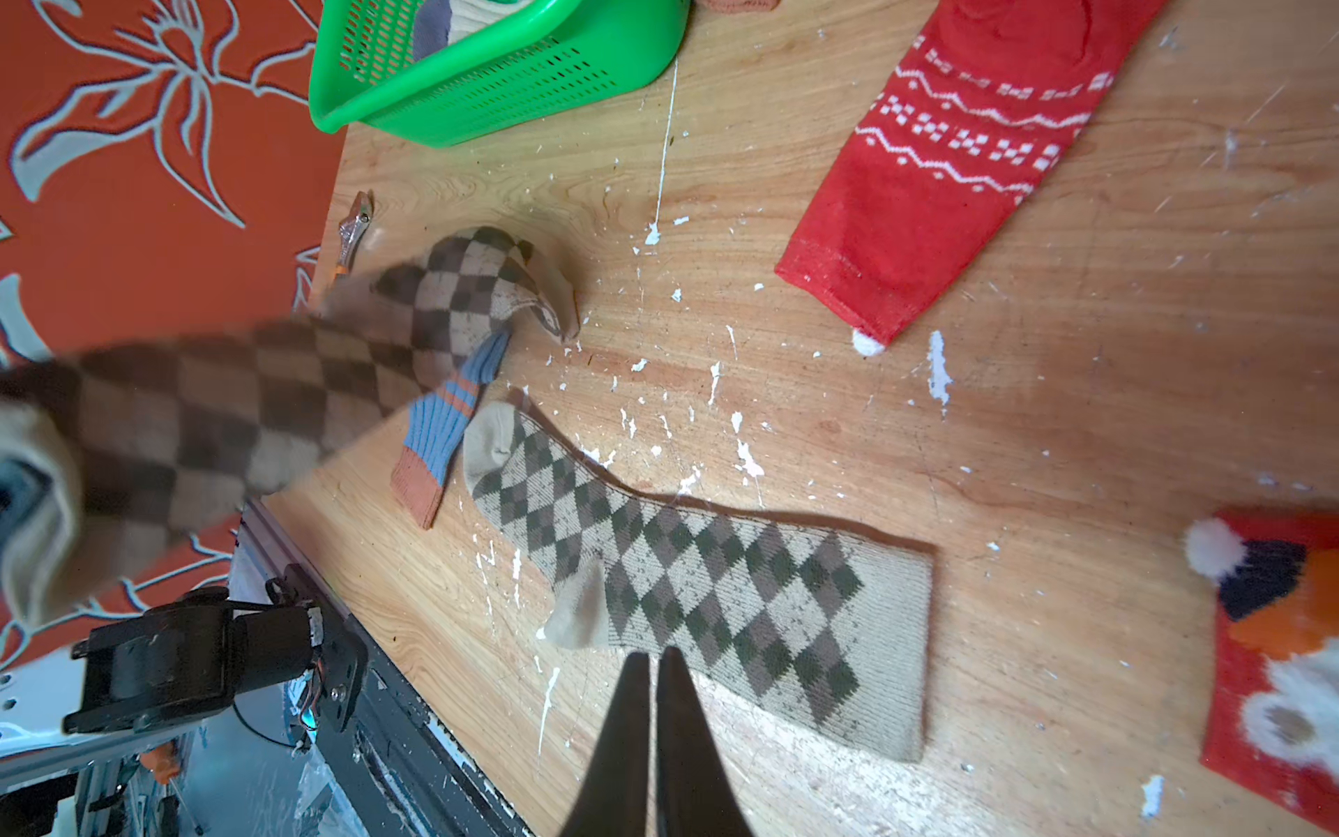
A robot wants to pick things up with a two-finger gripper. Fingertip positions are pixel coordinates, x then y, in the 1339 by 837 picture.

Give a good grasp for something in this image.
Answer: [[552, 596], [610, 607]]

